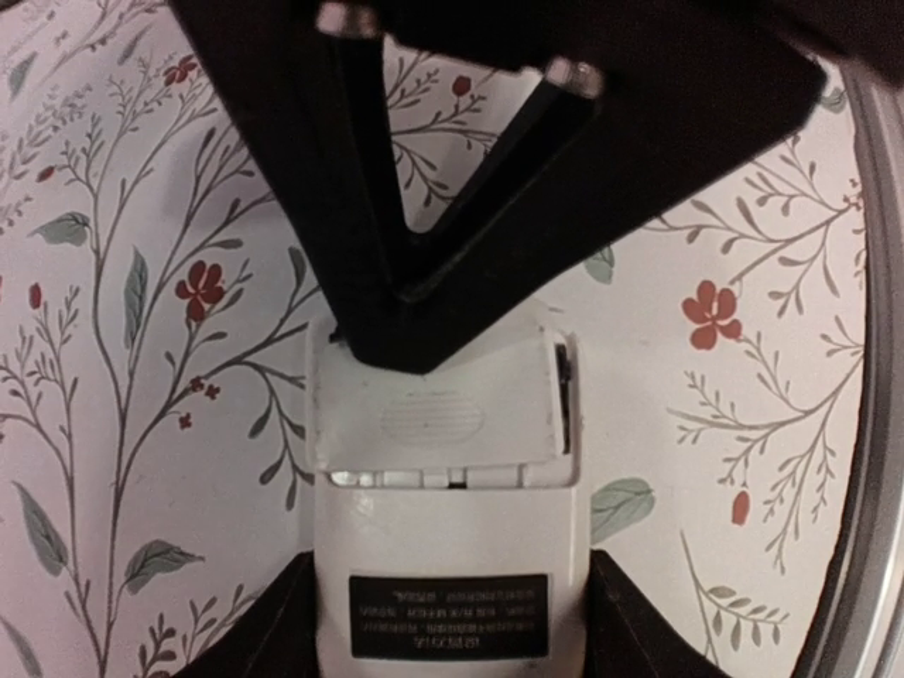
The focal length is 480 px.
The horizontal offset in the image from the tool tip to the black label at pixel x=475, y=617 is 5 mm right.
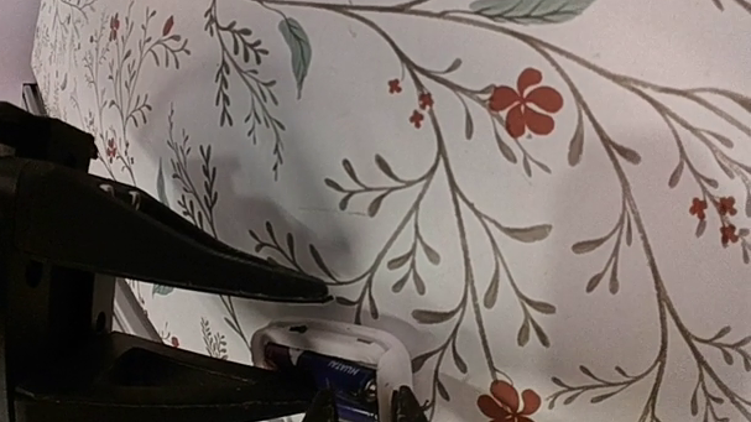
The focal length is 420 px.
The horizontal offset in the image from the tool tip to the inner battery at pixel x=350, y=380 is 3 mm left.
